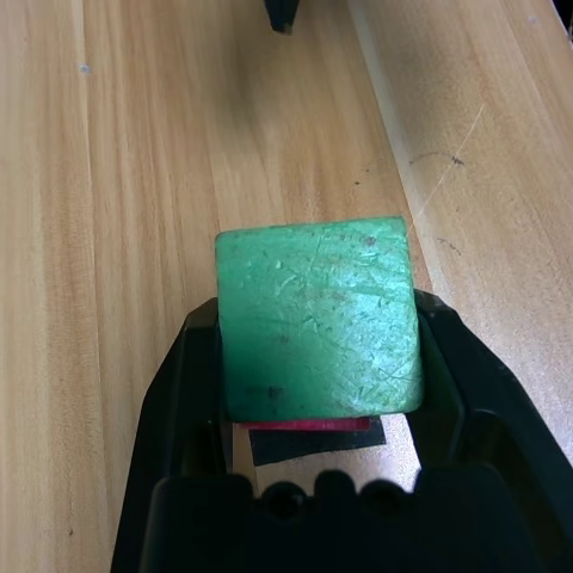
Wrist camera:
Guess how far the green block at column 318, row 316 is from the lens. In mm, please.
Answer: Somewhere near 98 mm.
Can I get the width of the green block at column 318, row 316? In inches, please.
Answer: I'd estimate 1.6 in.
